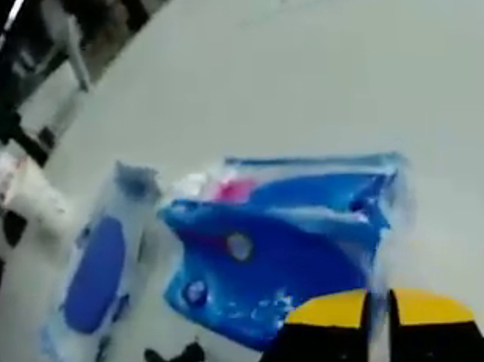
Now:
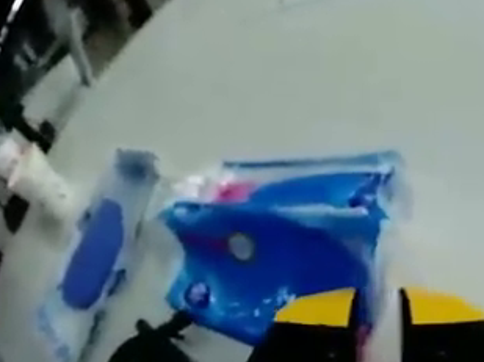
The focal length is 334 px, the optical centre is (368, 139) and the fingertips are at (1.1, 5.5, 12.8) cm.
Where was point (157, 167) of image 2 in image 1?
[158, 183]
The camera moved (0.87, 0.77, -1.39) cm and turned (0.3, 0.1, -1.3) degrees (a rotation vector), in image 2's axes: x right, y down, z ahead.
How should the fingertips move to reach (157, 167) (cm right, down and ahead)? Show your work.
Match in image 1: (158, 183)
Lens distortion: too large to triangulate
Depth ≈ 25.2 cm
Right of the camera ≈ -18.8 cm
Down from the camera ≈ 2.5 cm
From the fingertips = (right, down, depth) − fingertips = (-18.8, 2.5, 25.2) − (1.1, 5.5, 12.8) = (-19.9, -3.0, 12.4) cm
Between the fingers? no
